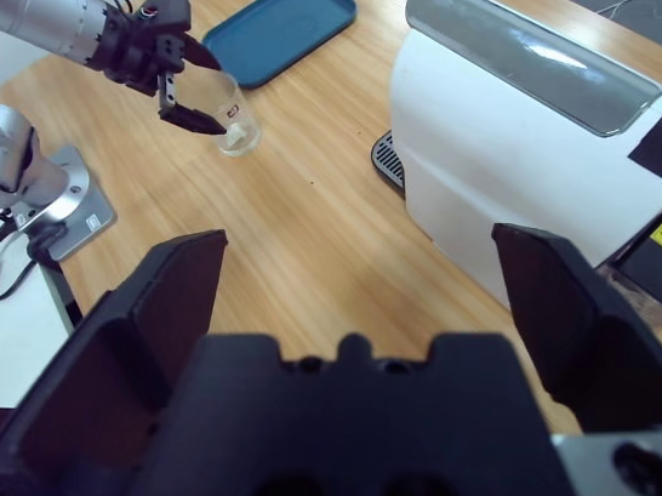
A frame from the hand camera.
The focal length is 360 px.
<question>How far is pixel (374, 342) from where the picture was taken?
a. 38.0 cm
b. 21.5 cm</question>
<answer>a.</answer>
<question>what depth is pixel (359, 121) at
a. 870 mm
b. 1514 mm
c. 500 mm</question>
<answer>c.</answer>
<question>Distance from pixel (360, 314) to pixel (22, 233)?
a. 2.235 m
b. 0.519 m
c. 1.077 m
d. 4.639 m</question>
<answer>b.</answer>
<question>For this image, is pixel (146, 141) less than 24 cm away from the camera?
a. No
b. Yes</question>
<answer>a.</answer>
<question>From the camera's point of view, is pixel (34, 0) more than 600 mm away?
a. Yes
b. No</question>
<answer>b.</answer>
